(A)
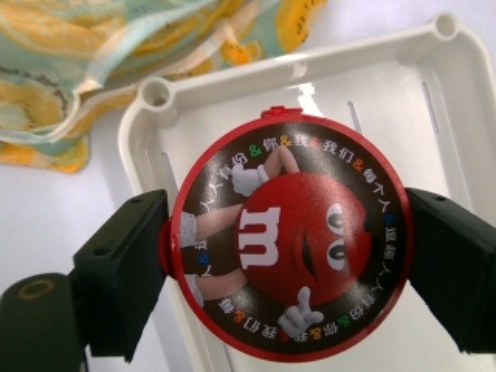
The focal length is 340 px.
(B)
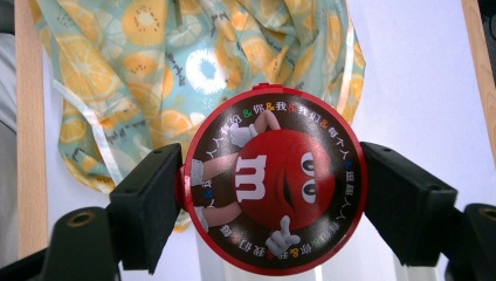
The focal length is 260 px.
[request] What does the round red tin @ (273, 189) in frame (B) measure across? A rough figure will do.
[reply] 6 centimetres.
